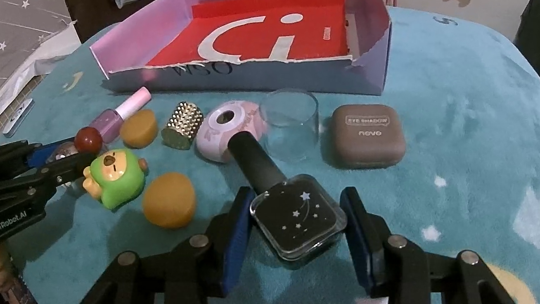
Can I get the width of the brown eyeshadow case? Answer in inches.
1.9
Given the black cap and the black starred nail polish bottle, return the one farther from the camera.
black cap
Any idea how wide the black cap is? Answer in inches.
0.6
